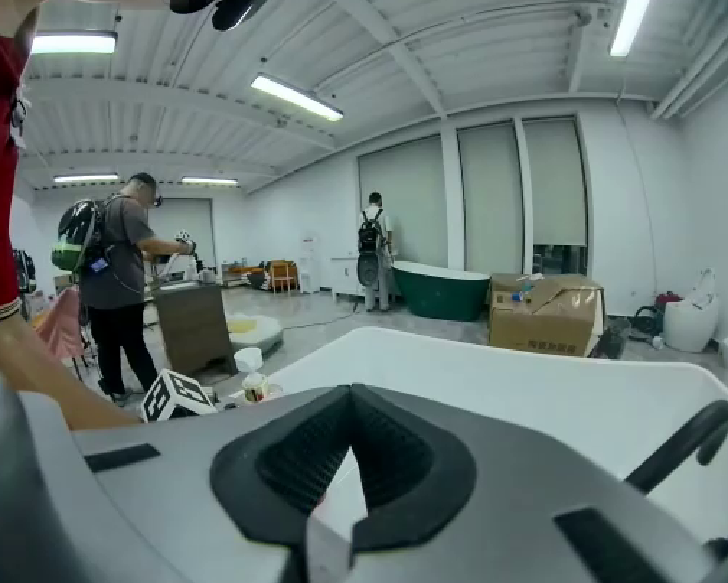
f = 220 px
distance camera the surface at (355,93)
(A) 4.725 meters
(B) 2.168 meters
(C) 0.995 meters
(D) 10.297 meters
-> B
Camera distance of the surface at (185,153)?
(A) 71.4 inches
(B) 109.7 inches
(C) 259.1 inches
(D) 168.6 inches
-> B
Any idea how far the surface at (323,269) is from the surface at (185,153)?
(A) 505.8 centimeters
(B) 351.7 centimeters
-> B
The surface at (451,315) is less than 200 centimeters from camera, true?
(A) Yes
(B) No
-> B
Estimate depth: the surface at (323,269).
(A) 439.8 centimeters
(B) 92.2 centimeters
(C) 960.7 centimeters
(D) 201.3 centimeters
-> A
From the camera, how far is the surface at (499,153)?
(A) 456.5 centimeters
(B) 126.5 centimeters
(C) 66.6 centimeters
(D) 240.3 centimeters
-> D
